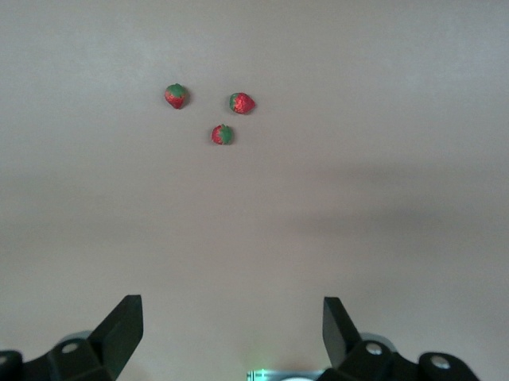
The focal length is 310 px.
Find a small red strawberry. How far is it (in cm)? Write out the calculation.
Pixel: (176, 94)
Endpoints: (170, 104), (180, 85)
Size in the image = √((180 − 170)² + (104 − 85)²) = 21 px
Real size ≈ 3.3 cm
Depth = focal length × real size / size in the image = 310 × 3.3 / 21 = 48.7 cm
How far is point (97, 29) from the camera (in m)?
0.47
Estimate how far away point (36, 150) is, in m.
0.52
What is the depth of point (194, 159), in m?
0.53
